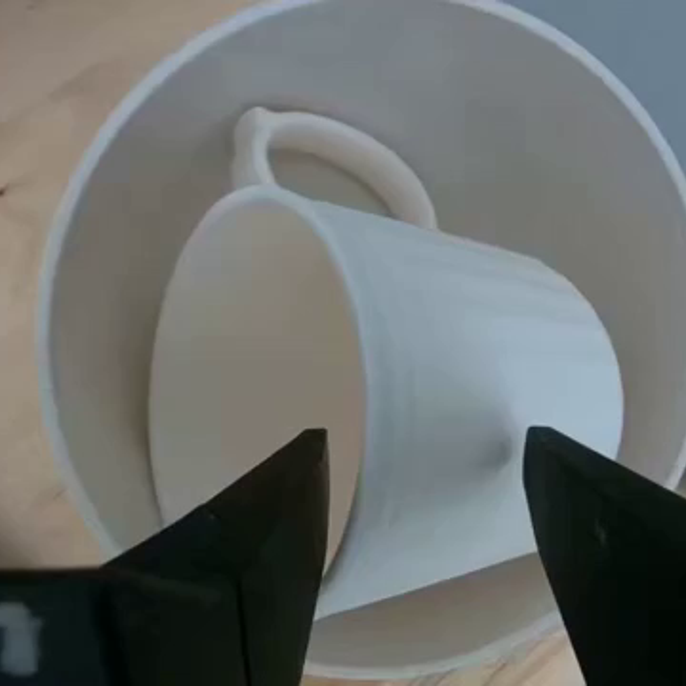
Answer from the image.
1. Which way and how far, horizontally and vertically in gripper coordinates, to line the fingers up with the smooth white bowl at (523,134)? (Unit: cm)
right by 2.7 centimetres, up by 5.3 centimetres
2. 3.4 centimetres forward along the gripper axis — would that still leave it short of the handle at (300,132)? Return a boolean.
true
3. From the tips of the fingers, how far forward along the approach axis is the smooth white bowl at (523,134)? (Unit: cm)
7.0 centimetres
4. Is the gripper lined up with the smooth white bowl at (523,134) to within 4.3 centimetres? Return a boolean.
false
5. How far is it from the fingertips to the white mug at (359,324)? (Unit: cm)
2.8 centimetres
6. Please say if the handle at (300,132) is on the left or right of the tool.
left
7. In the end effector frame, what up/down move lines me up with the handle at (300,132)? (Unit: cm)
up by 5.4 centimetres
